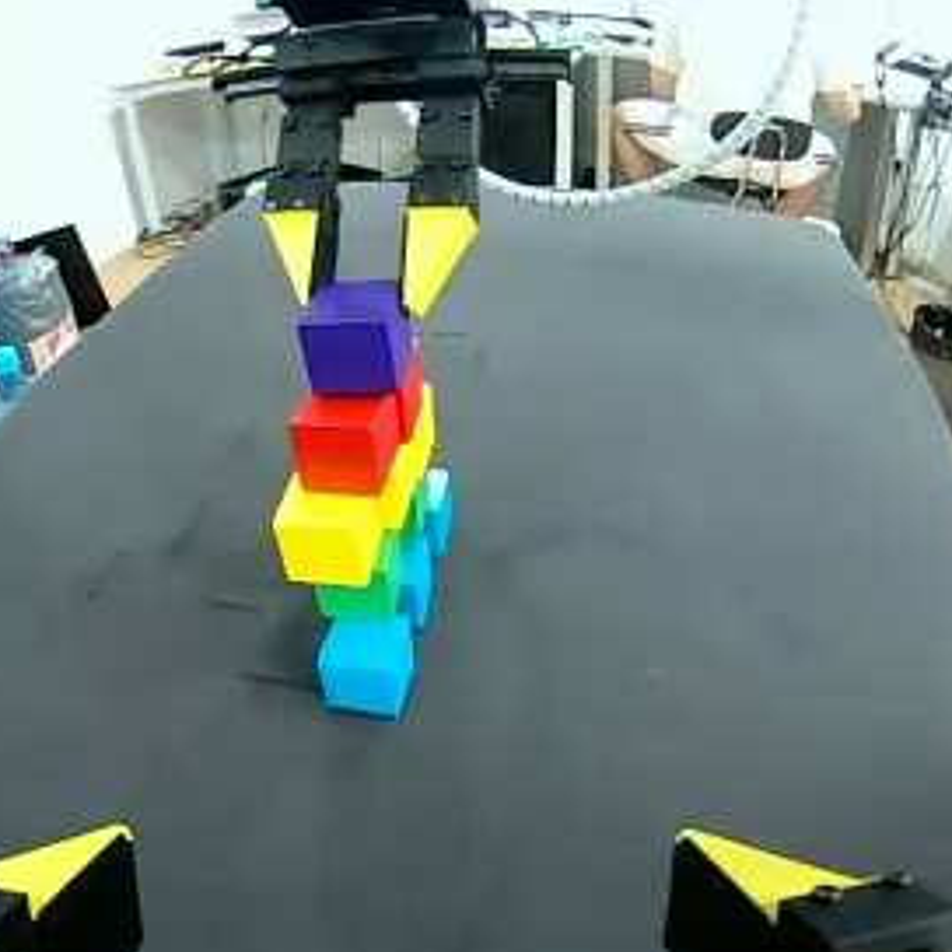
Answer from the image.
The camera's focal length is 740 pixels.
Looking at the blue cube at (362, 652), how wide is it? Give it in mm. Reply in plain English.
Somewhere near 35 mm.

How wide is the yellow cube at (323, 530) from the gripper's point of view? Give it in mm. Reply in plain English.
Probably around 37 mm.

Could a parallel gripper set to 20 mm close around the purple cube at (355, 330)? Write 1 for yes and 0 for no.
0

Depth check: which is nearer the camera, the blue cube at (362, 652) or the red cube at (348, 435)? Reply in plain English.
Pretty sure it's the red cube.

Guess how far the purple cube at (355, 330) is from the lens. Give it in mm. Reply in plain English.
About 227 mm.

